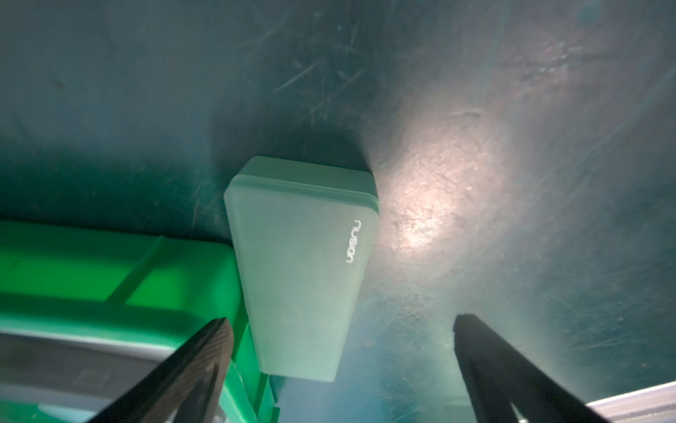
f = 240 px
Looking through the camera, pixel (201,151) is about 4.6 inches away.
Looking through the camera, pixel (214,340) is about 3.4 inches away.
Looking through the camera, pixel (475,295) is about 6.7 inches away.
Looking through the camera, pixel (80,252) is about 5.0 inches away.
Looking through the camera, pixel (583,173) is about 4.5 inches away.
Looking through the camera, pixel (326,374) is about 8.0 inches away.
